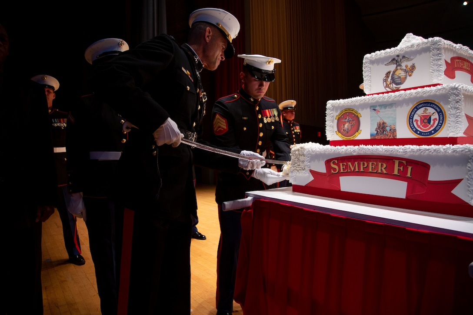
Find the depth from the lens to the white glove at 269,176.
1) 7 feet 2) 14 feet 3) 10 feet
1
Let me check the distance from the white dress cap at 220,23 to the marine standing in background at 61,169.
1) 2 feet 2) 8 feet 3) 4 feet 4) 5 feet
2
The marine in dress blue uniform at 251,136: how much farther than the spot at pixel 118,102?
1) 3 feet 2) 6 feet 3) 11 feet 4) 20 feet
1
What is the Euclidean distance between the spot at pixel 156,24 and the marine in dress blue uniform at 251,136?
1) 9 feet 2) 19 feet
1
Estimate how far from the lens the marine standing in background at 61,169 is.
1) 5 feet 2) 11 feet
2
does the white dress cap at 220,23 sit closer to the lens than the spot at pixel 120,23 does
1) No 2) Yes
2
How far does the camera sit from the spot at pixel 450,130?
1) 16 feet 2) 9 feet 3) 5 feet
3
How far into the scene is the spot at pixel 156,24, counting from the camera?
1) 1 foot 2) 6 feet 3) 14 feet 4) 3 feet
3
